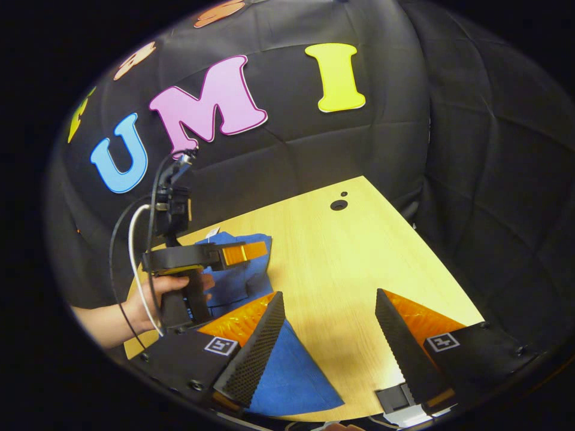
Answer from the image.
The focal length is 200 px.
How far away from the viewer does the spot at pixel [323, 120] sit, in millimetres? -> 506
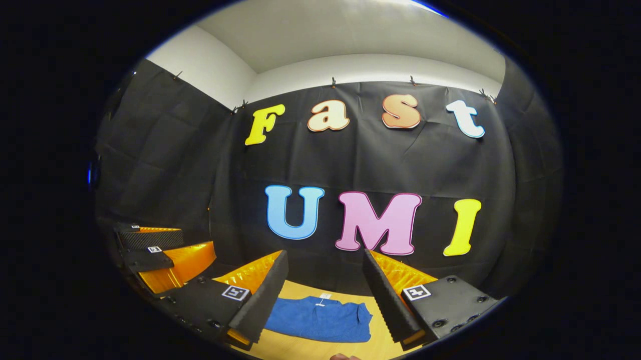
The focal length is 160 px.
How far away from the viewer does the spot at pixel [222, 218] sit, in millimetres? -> 764
